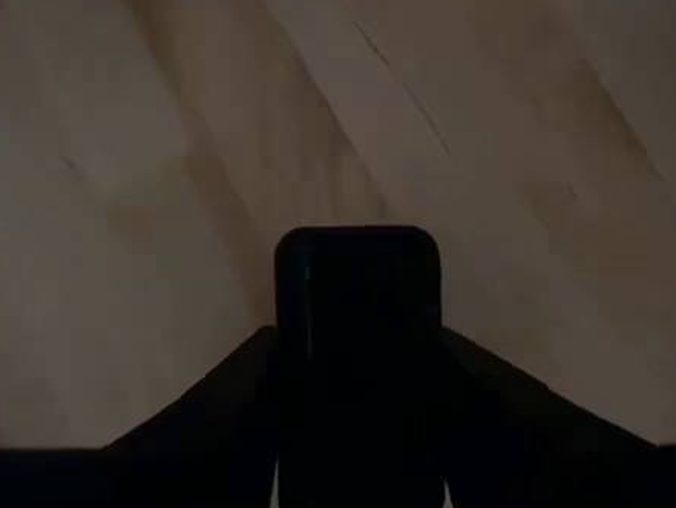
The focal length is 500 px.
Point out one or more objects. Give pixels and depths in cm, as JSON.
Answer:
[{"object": "black tin", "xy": [359, 367], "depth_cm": 9.3}]

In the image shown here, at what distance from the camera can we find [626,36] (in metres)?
0.194

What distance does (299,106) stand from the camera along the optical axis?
18.9cm

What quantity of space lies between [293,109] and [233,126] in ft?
0.077

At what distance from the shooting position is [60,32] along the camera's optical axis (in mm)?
190

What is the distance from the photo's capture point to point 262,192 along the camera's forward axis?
18.5cm

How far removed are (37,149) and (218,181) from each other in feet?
0.238

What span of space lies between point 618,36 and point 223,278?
0.572 ft

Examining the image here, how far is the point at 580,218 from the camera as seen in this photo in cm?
18.6

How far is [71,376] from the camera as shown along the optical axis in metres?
0.176

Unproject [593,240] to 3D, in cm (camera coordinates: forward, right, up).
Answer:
(18.5, 9.2, 0.5)

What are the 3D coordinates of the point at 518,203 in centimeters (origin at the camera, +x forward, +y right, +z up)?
(18.6, 6.6, 1.8)

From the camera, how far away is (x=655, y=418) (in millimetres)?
179

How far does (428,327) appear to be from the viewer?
96mm

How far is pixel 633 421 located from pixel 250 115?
177 mm
